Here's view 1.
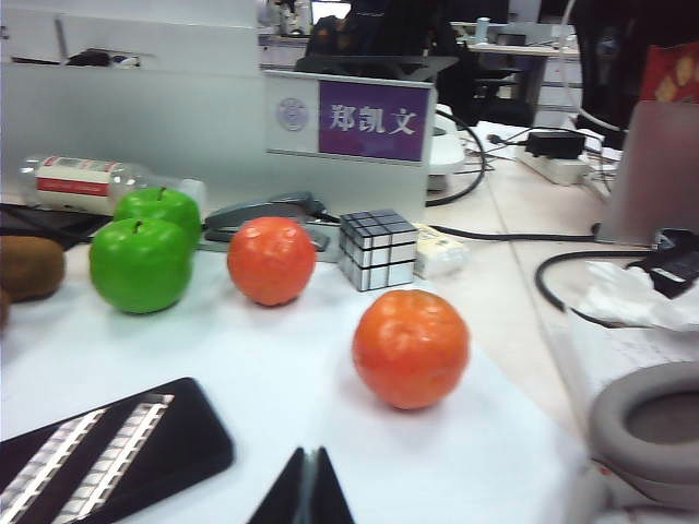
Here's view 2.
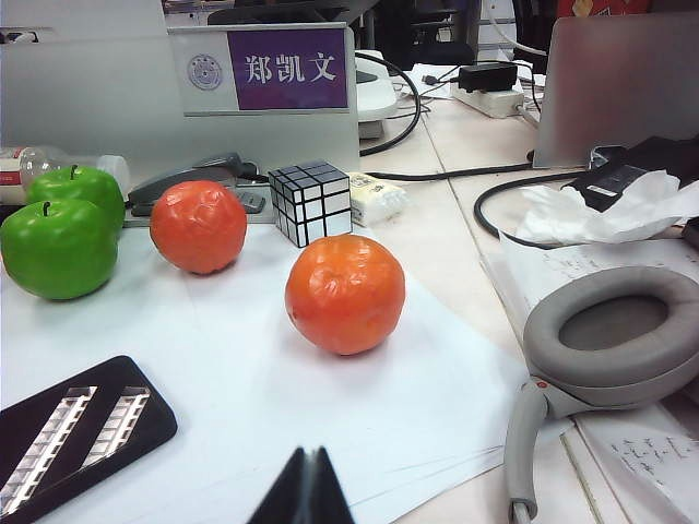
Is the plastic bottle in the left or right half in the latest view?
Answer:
Left.
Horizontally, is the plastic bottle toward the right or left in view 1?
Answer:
Left.
